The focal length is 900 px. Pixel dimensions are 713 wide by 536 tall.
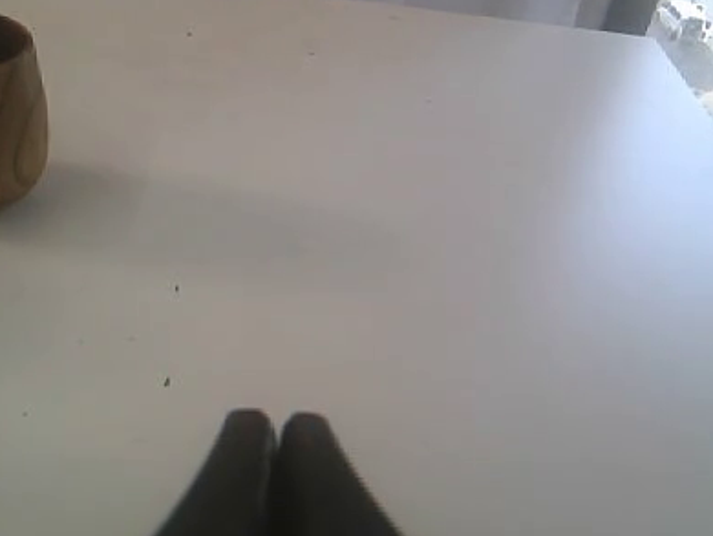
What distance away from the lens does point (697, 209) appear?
0.542 m

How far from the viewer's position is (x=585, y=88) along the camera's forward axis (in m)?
0.660

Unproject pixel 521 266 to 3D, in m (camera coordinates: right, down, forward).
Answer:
(0.082, -0.001, 0.462)

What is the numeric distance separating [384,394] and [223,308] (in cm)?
8.1

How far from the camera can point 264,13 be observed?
2.223 feet

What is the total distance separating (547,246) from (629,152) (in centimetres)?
14.1

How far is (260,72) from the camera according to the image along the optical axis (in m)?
0.594

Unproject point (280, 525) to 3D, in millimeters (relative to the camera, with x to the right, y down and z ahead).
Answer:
(-8, 28, 97)

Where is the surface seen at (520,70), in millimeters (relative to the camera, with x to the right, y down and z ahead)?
(117, -143, 668)

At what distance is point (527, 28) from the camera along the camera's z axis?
740 millimetres

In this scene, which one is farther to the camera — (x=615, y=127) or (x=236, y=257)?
(x=615, y=127)

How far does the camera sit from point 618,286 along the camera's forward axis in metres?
0.462

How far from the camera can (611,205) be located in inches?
20.79

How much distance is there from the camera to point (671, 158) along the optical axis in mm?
593

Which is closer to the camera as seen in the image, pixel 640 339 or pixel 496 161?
pixel 640 339

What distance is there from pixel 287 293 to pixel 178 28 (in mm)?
301

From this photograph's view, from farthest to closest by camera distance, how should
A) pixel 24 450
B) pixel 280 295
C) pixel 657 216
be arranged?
pixel 657 216
pixel 280 295
pixel 24 450

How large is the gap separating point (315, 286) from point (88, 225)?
113mm

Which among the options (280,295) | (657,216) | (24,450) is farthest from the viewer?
(657,216)

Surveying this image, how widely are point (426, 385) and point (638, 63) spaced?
437 mm

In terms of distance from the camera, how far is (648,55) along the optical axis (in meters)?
0.735

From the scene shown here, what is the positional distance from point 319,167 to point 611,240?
0.529ft

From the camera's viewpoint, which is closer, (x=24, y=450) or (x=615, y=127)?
(x=24, y=450)
